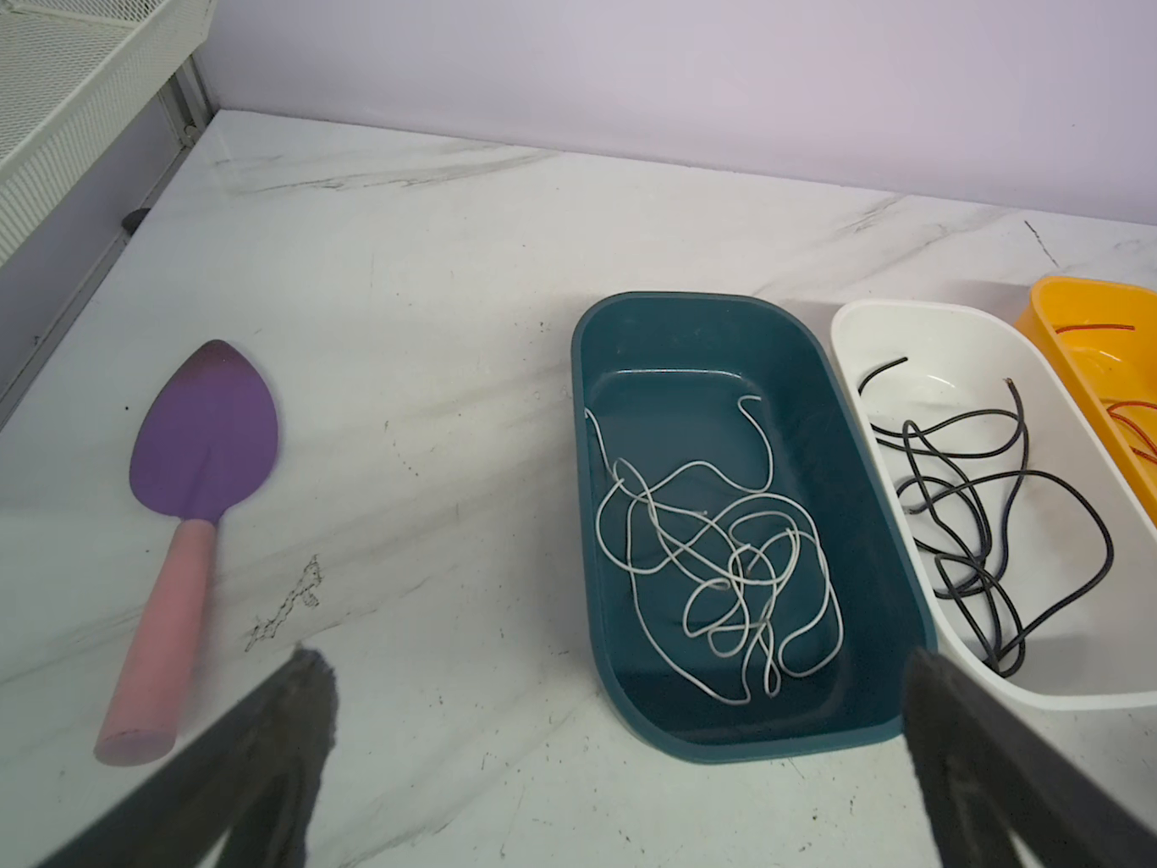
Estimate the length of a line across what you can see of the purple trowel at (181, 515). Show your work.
Actual span ≈ 19.7 cm
Edges: (96, 755), (239, 355)
Span in the image = √((239 - 96)² + (755 - 355)²) = 425 px
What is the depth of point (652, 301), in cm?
37.3
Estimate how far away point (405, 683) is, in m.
0.276
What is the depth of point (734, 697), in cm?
29.3
